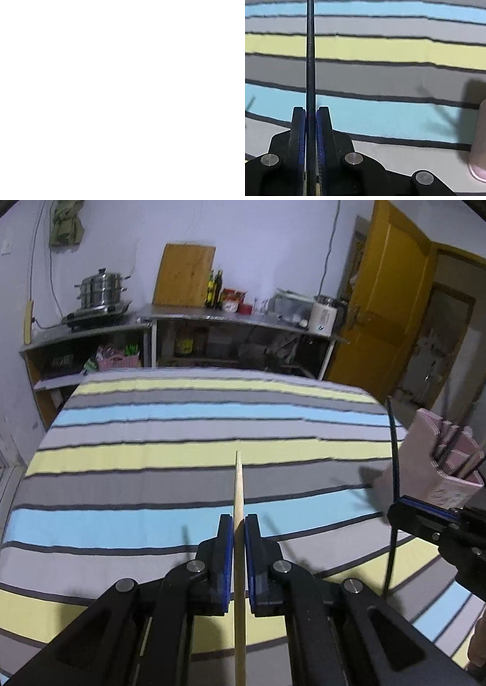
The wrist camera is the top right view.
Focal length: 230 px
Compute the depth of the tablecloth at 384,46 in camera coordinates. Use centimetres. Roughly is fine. Somewhere near 31 cm.
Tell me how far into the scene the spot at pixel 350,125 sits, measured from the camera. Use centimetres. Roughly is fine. Around 24 cm.
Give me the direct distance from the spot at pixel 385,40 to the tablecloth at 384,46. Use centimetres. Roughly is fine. My estimate is 1 cm.
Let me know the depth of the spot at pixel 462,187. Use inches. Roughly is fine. Somewhere near 8 in.
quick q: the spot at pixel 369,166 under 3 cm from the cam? No
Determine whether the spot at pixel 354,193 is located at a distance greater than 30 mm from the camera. Yes
